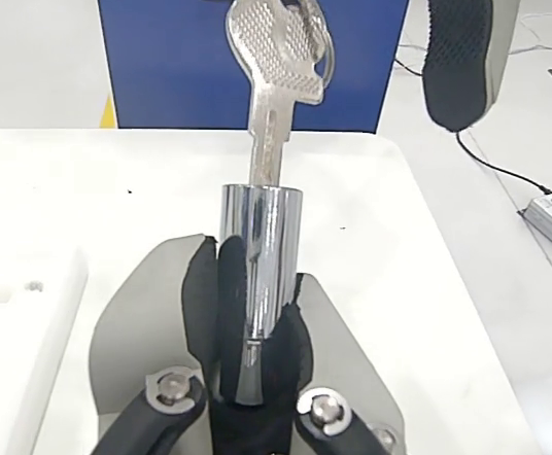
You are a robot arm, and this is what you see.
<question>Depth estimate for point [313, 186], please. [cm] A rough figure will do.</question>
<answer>Approximately 63 cm.</answer>
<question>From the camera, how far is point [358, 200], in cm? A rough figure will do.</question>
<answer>Approximately 62 cm.</answer>
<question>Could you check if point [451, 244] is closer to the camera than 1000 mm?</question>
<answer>No.</answer>
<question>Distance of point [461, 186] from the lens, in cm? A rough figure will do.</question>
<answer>Approximately 175 cm.</answer>
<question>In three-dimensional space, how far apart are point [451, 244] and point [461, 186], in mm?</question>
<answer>Approximately 316 mm.</answer>
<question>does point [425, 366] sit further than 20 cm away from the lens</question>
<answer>Yes.</answer>
